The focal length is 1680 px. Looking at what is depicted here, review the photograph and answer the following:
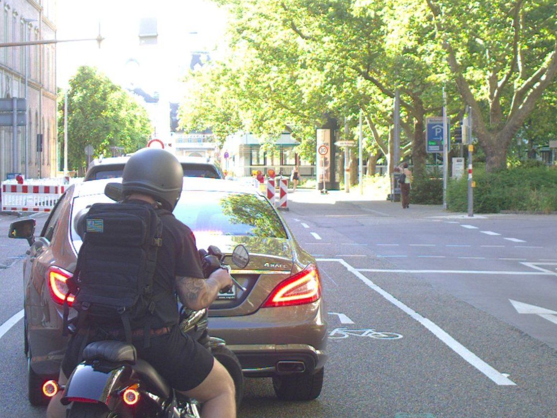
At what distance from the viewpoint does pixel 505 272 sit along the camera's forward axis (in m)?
25.1

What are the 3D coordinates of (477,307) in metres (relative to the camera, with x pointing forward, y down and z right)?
(18.55, 1.07, 2.18)

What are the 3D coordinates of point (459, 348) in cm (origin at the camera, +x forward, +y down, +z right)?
(1424, 116, 152)

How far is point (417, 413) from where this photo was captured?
1045 cm

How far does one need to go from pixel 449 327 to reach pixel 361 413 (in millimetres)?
5773

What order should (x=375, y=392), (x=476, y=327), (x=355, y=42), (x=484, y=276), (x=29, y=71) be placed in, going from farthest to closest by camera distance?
(x=29, y=71) → (x=355, y=42) → (x=484, y=276) → (x=476, y=327) → (x=375, y=392)

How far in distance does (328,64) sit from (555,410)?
65189mm

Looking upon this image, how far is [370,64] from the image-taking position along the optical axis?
71.8 m

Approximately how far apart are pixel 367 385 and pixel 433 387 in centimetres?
46

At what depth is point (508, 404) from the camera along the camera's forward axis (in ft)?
35.8

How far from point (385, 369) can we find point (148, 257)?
239 inches

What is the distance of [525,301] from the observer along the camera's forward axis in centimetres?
1933

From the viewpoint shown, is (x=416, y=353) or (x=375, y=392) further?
(x=416, y=353)

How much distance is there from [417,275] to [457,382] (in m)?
12.2

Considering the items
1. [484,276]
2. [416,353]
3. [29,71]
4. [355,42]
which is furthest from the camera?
[29,71]

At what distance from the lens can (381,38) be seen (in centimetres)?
7225

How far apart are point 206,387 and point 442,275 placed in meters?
17.0

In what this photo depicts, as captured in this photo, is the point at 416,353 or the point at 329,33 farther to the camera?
the point at 329,33

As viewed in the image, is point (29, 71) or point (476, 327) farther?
point (29, 71)

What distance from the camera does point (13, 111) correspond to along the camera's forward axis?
2532 inches

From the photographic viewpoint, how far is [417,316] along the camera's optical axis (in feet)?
56.2

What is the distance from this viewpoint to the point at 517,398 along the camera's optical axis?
11239mm

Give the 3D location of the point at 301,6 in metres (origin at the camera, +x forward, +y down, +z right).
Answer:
(76.19, -9.13, 1.04)
